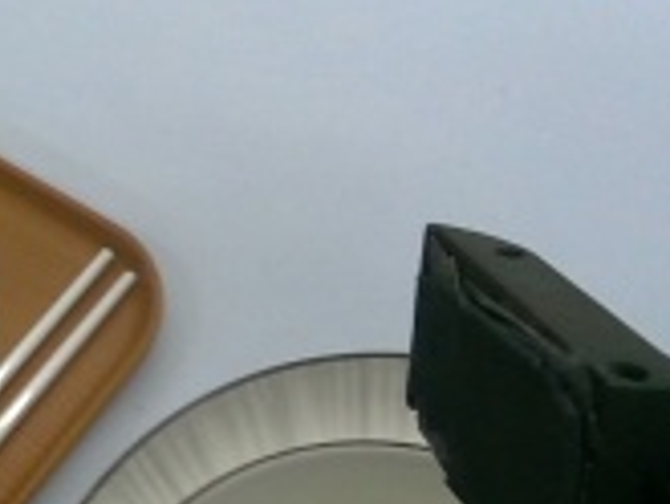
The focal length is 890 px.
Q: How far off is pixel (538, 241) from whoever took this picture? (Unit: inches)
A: about 12.2in
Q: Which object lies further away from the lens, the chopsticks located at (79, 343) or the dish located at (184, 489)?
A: the chopsticks
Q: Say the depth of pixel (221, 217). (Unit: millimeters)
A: about 300mm
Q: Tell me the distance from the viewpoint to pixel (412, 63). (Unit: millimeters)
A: about 352mm
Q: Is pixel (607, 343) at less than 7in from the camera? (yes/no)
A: yes
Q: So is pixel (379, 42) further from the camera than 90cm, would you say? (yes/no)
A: no
